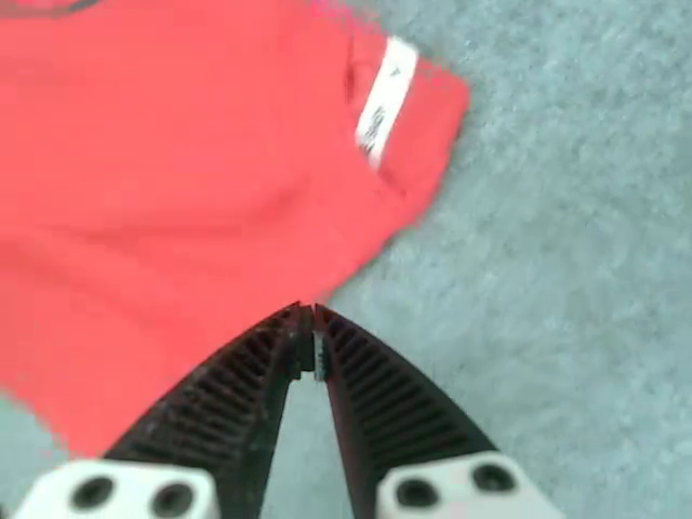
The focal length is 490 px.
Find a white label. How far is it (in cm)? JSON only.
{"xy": [385, 97], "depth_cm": 17.1}
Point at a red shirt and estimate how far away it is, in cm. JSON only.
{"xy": [161, 194], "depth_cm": 18.1}
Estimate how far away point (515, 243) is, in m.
0.195
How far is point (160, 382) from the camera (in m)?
0.213
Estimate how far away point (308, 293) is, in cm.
19.9
